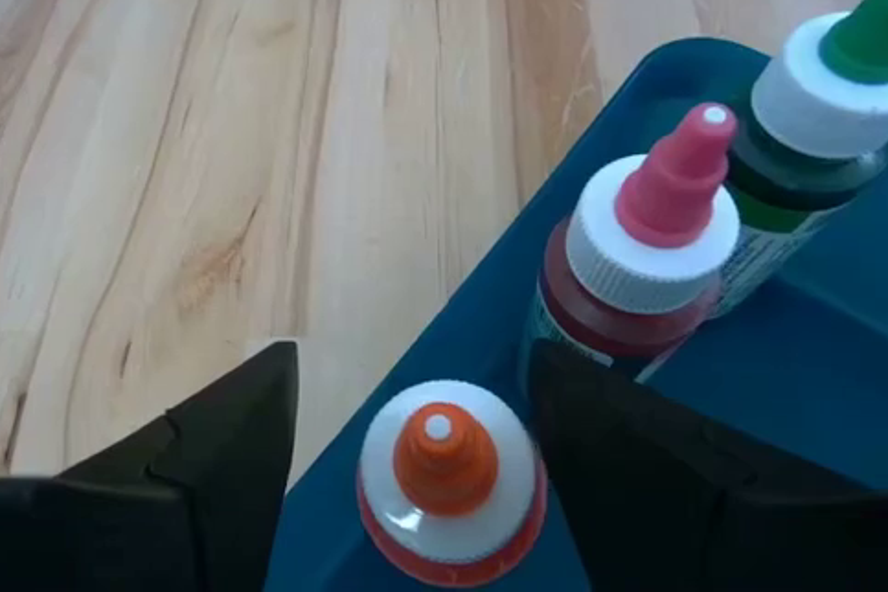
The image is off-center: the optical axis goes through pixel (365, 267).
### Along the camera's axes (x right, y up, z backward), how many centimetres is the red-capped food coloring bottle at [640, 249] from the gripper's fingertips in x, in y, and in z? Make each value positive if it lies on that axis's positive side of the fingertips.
3.7, 2.2, 0.9

